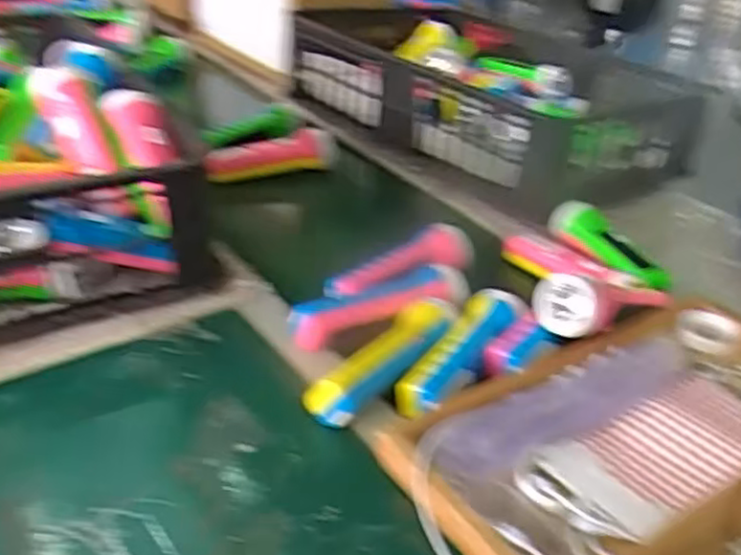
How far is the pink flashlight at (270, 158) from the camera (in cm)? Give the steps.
Opposite edges: (204, 164), (336, 145)
Actual size: about 17.8 cm
Size in the image = sqrt((336 - 204)^2 + (164 - 145)^2) = 133 px
Focal length: about 730 px
Distance = focal length * actual size / size in the image = 730 * 17.8 / 133 = 97.7 cm
